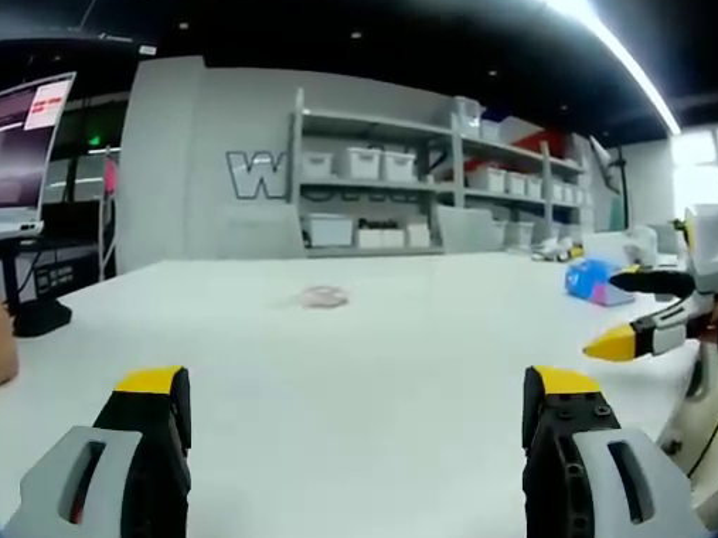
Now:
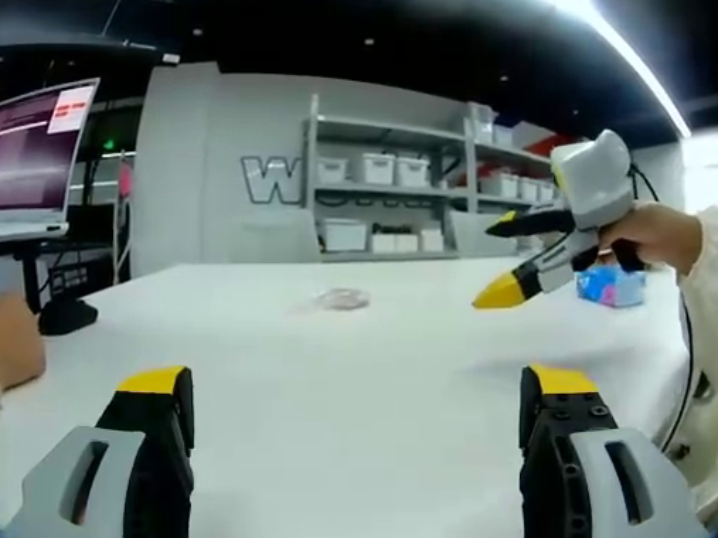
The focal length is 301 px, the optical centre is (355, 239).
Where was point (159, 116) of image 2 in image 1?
[144, 112]
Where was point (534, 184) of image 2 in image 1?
[522, 179]
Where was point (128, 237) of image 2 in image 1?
[113, 234]
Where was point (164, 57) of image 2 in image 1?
[141, 49]
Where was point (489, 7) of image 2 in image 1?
[478, 2]
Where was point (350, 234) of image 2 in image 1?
[336, 229]
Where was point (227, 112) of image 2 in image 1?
[212, 107]
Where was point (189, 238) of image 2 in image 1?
[174, 234]
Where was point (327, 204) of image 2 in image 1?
[313, 199]
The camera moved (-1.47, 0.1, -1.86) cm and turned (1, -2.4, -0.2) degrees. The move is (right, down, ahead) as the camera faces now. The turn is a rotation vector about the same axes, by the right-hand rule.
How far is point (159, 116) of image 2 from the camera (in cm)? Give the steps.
Match in image 1: (144, 112)
Lens distortion: too large to triangulate
Depth ≈ 227.2 cm
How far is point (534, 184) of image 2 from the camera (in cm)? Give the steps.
Match in image 1: (522, 179)
Lens distortion: too large to triangulate
Depth ≈ 331.1 cm
